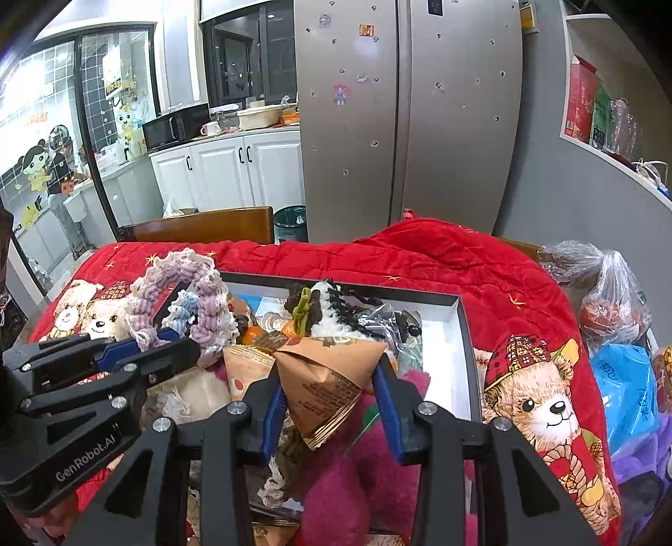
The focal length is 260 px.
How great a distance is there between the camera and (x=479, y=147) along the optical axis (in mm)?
780

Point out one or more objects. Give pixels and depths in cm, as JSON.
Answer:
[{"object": "brown triangular snack packet", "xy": [330, 380], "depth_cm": 9.4}, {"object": "black-rimmed tray", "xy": [466, 336], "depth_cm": 20.6}]

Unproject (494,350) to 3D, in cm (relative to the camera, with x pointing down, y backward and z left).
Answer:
(6.0, -21.5, -16.3)

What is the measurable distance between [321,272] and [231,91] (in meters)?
2.054

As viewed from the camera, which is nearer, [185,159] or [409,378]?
[409,378]

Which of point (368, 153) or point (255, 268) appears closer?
point (255, 268)

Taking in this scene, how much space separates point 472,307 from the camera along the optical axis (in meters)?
0.260

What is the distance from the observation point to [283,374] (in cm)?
9.4

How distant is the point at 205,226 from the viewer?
491 millimetres

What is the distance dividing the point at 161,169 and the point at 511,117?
216.6 cm

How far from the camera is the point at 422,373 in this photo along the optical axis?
18.0 centimetres

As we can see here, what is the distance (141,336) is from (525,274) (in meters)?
0.426

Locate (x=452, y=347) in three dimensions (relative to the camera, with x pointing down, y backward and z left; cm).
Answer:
(5.4, -22.3, -11.6)

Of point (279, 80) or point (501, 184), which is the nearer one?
point (501, 184)

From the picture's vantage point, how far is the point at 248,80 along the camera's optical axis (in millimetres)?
1390

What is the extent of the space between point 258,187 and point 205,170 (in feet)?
1.357

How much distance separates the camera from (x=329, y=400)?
3.81 inches

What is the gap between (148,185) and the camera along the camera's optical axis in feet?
5.405
